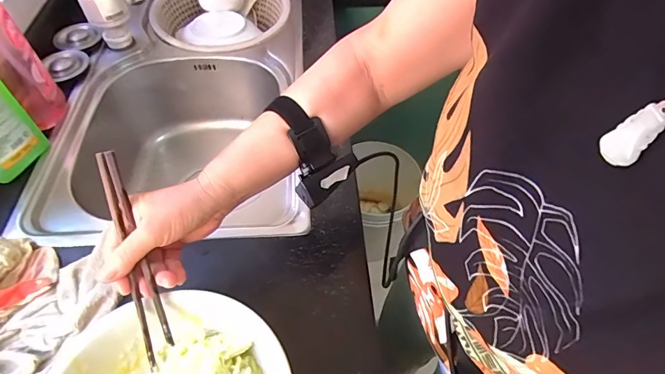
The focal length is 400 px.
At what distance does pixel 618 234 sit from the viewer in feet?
0.569

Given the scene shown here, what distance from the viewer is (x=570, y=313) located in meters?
0.194

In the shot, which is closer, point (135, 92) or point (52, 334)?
point (52, 334)

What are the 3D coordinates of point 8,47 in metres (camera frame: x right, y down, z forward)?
(-0.431, -0.186, 0.519)

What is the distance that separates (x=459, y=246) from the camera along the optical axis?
282mm

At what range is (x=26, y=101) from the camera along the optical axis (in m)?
0.597

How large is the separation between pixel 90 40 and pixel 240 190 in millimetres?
524

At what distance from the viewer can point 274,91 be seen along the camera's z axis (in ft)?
2.566

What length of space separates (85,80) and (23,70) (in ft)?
0.290

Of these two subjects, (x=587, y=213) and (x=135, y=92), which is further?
(x=135, y=92)

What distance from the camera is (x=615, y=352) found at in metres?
0.181

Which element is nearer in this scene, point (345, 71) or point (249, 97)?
point (345, 71)

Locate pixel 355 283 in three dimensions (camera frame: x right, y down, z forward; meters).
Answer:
(0.026, 0.113, 0.473)

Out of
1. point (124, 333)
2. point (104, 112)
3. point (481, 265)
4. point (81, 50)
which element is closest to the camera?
point (481, 265)

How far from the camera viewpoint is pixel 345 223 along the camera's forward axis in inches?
20.56

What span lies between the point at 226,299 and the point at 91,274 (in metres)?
0.178

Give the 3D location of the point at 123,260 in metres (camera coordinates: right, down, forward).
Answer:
(-0.187, 0.066, 0.355)

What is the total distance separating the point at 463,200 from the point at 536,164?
57 mm

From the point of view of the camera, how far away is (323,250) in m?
0.496

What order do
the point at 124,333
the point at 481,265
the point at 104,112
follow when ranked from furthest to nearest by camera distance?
the point at 104,112, the point at 124,333, the point at 481,265

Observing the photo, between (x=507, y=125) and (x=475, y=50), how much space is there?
6.6 cm

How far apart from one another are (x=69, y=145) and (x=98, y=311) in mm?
303

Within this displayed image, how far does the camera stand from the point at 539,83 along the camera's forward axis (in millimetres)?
201
